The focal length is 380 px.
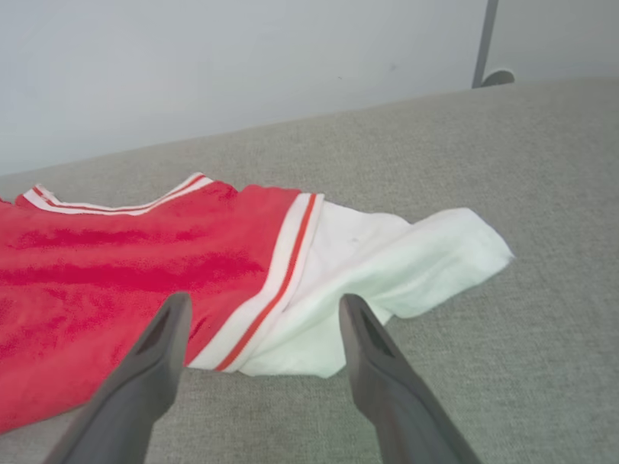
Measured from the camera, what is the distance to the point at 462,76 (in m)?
0.507

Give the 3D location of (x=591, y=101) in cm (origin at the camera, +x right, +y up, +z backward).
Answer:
(21.3, 10.0, -31.1)

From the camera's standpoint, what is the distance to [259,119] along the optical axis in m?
0.502

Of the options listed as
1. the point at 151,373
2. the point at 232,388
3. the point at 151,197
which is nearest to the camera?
the point at 151,373

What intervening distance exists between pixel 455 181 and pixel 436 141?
0.154 feet

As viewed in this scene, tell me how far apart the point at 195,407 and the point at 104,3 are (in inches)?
16.73

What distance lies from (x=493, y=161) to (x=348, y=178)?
9.5 centimetres

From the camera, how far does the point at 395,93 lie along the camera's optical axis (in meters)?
0.507

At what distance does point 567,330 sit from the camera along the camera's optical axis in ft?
0.590

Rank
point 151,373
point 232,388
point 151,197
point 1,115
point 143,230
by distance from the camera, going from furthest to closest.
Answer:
point 1,115, point 151,197, point 143,230, point 232,388, point 151,373

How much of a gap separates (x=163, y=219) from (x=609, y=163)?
0.280 metres

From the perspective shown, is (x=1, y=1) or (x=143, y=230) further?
(x=1, y=1)

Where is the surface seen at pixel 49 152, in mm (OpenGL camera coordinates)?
(-365, 113, -485)

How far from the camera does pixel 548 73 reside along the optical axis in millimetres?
526

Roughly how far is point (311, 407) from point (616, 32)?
0.598 metres

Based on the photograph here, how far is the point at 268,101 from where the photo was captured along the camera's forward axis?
1.601 feet

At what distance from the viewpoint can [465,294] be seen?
0.642ft

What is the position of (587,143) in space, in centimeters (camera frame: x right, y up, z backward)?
(18.4, 5.9, -27.3)

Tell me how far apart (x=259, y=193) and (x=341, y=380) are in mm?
126

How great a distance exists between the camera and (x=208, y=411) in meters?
0.164

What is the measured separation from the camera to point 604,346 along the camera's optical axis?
0.174 meters

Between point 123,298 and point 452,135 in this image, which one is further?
point 452,135
